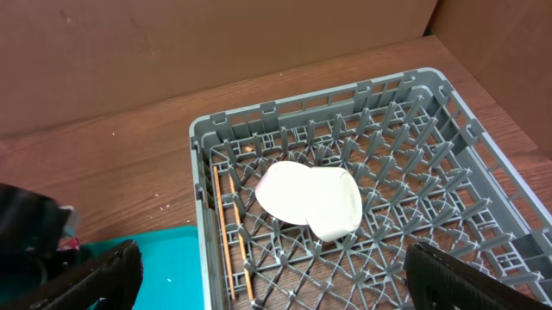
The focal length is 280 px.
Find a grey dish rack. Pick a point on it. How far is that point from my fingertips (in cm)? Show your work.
Where the fingertips would meet: pixel (272, 256), depth ≈ 9.5 cm
Grey dish rack: pixel (390, 127), depth ≈ 58.3 cm
Ahead = object depth − fingertip depth = 58.3 − 9.5 = 48.8 cm
Right of the fingertips ≈ 24.4 cm
Down from the fingertips ≈ -8.9 cm
Distance = √(ahead² + right² + down²) = √(48.8² + 24.4² + (-8.9)²) = 55.3 cm
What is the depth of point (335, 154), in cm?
56.2
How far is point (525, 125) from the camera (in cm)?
55.2
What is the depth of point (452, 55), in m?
0.684
